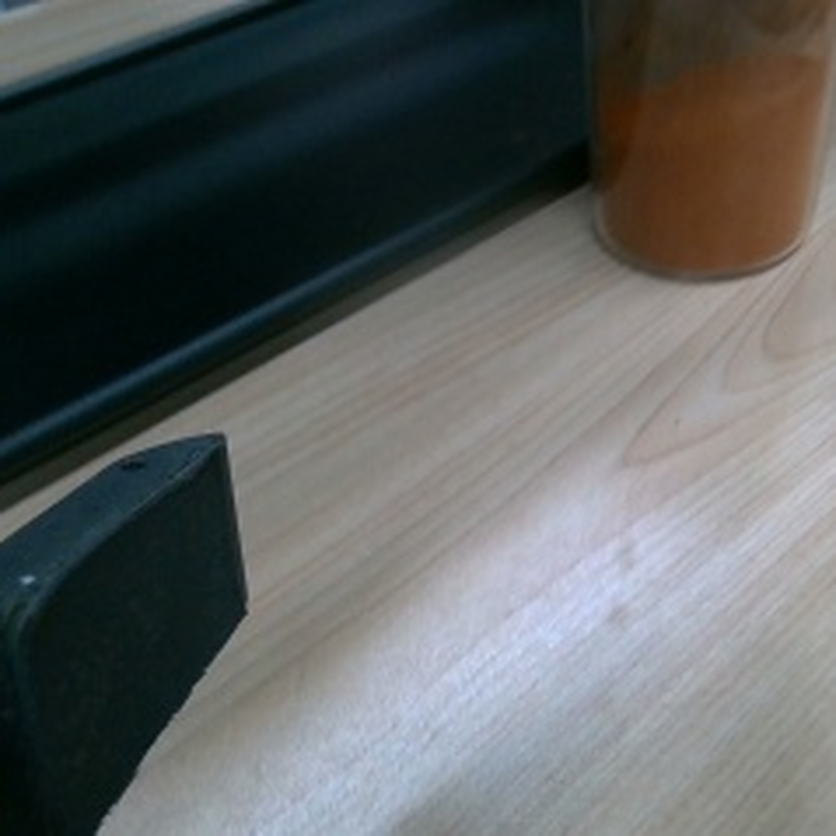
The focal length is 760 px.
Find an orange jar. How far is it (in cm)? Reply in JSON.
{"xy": [711, 68], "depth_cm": 22.1}
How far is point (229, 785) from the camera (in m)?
0.162
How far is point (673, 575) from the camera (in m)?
0.188
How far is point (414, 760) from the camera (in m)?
0.162
